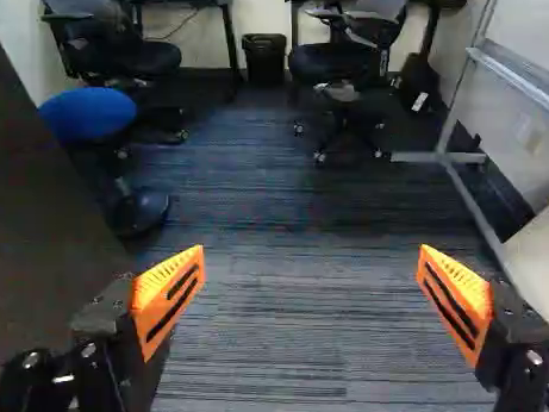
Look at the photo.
Let me know the depth of the point at <393, 319>. (in inches) Answer in JSON.
Answer: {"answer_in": 39.5}
From the camera, how far is the point at <91, 338>, in inches? Answer in JSON.
Answer: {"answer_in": 4.4}
How far from the camera would you say the point at <486, 378> is, in inches? Answer in JSON.
Answer: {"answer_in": 4.4}
what is distance of the point at <523, 406> to the camera
(in inches) Answer in JSON.
Answer: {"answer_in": 3.2}
